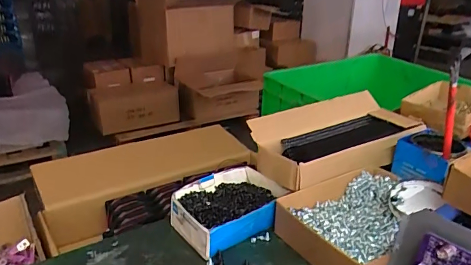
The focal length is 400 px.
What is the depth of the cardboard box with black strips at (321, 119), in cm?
71.6
